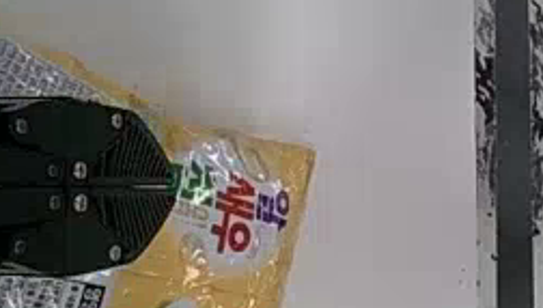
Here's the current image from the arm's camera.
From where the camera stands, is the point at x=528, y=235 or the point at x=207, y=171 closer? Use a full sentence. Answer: Between the point at x=528, y=235 and the point at x=207, y=171, the lens is nearest to the point at x=207, y=171.
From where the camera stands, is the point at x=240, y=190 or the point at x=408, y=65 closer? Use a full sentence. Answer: Between the point at x=240, y=190 and the point at x=408, y=65, the lens is nearest to the point at x=240, y=190.
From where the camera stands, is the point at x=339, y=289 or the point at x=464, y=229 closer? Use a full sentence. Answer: Between the point at x=339, y=289 and the point at x=464, y=229, the lens is nearest to the point at x=339, y=289.
